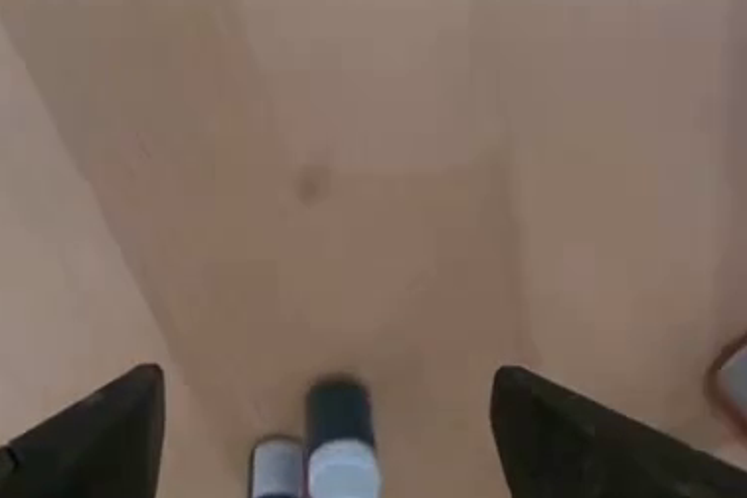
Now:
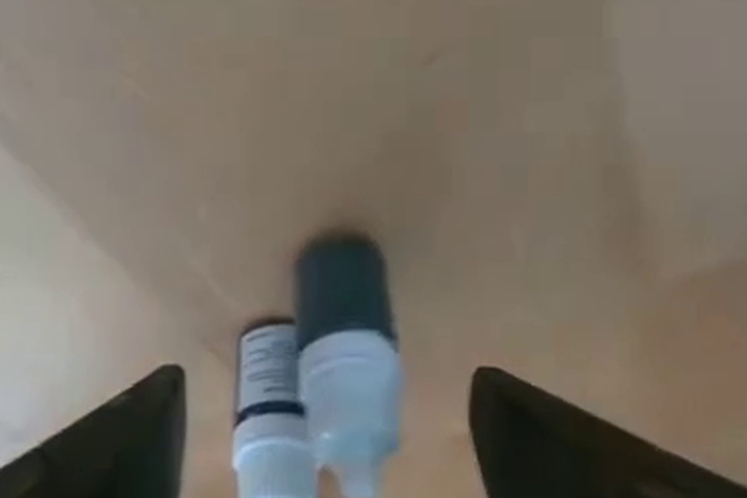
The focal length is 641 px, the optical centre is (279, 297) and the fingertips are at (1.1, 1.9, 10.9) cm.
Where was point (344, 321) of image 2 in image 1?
[343, 435]
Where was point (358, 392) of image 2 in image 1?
[352, 485]
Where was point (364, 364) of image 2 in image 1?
[357, 466]
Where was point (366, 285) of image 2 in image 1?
[358, 414]
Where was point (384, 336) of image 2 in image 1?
[371, 451]
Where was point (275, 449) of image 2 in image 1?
out of view
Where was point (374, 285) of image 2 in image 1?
[362, 416]
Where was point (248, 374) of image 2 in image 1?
[261, 473]
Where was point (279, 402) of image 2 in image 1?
[285, 494]
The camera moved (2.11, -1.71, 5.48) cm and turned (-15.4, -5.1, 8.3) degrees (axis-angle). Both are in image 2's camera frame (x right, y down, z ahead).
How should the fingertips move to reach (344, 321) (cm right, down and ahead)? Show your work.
Match in image 1: (343, 435)
Lens distortion: small
Without the rotation = (343, 435) rotated by (15.4, 5.1, -8.3) degrees = (406, 247)
Disparity in y = 247 - 321 = -74 px
Pixels from centre = 247 - 297 = -50 px
Depth = (focal length * move down - pixels from centre * move ahead) / disparity = (641 * (-1.71) - (-50) * 5.48) / (-74) = (-1096.11 - (-274)) / (-74) = -822.11 / (-74) = 11.1 cm
Right of the camera = (x - centre x) * depth / focal length = (344 - 279) * 11.1 / 641 = 1.1 cm
Down from the camera = (y - centre y) * depth / focal length = (321 - 297) * 11.1 / 641 = 0.4 cm
Offset = (right, down, depth) - fingertips = (1.1, 0.4, 11.1) - (1.1, 1.9, 10.9) = (0.0, -1.5, 0.2) cm
Between the fingers? maybe
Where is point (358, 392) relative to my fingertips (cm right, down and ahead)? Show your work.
Match in image 1: (352, 485)
Lens distortion: small
Without the rotation = (352, 485) rotated by (15.4, 5.1, -8.3) degrees = (420, 293)
Disparity in y = 293 - 392 = -99 px
Pixels from centre = 293 - 297 = -4 px
Depth = (focal length * move down - pixels from centre * move ahead) / disparity = (641 * (-1.71) - (-4) * 5.48) / (-99) = (-1096.11 - (-21.92)) / (-99) = -1074.19 / (-99) = 10.9 cm
Right of the camera = (x - centre x) * depth / focal length = (358 - 279) * 10.9 / 641 = 1.3 cm
Down from the camera = (y - centre y) * depth / focal length = (392 - 297) * 10.9 / 641 = 1.6 cm
Offset = (right, down, depth) - fingertips = (1.3, 1.6, 10.9) - (1.1, 1.9, 10.9) = (0.2, -0.3, 0.0) cm
Between the fingers? yes
